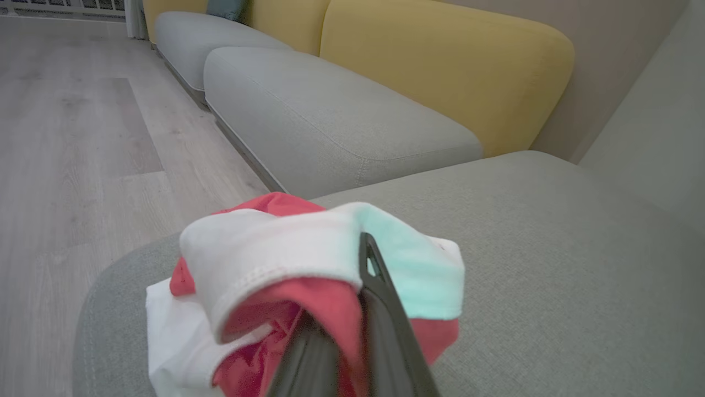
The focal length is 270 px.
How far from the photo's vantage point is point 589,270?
35.2 cm

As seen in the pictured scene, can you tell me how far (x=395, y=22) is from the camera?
1.149m

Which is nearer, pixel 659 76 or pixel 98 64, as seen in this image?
pixel 659 76

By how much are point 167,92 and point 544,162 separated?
198.8 cm

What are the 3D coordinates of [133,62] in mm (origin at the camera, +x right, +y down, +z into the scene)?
(-1707, -1076, 2096)

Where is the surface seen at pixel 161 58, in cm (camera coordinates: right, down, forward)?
(-164.2, -122.2, 232.9)

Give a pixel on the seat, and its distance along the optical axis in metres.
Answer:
(551, 248), 0.377 metres

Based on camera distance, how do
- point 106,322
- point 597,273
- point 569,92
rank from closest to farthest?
point 106,322, point 597,273, point 569,92

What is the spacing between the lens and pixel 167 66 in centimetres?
212.5

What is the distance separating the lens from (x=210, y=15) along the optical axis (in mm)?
2109

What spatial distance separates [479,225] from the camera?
39.7 cm

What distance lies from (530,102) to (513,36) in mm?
216

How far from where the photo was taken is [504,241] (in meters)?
0.372

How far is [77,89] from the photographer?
1.491 metres

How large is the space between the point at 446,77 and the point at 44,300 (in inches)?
50.93

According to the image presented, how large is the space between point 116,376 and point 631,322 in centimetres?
48.5

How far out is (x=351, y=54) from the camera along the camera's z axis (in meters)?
1.379

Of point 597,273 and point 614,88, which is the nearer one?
point 597,273
